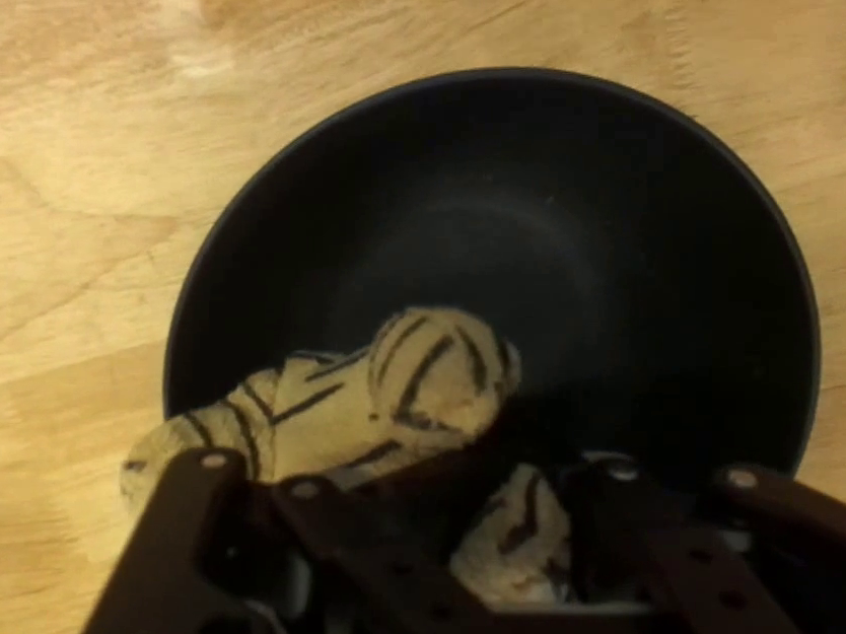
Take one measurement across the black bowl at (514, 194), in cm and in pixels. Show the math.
True size ≈ 14.4 cm
Edges: (217, 222), (814, 305)
Size in pixels = √((814 - 217)² + (305 - 222)²) = 603 px
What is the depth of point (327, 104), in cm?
23.5
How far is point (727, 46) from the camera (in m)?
0.230
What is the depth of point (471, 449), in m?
0.150
